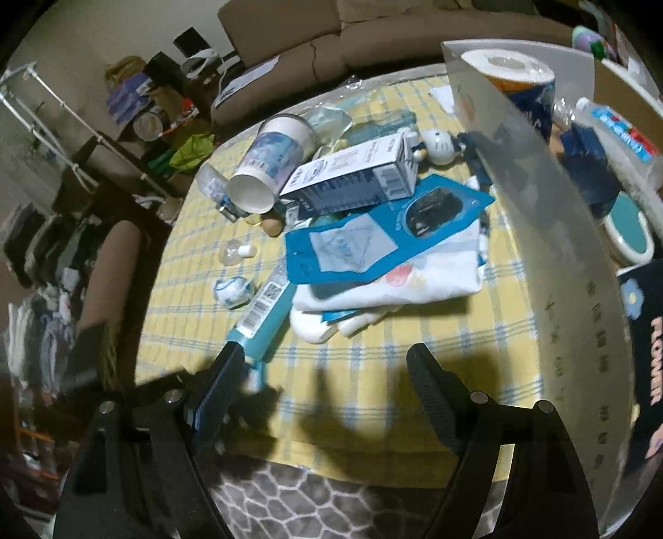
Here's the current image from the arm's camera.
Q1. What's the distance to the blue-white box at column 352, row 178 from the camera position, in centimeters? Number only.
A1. 20.0

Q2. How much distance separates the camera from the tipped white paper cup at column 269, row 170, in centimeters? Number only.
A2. 23.3

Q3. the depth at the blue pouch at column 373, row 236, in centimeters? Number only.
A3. 18.5

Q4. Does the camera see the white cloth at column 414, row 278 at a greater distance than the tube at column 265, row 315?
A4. No

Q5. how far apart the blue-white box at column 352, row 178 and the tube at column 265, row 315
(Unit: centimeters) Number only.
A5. 13.7

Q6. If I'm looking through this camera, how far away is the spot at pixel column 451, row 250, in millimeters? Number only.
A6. 139

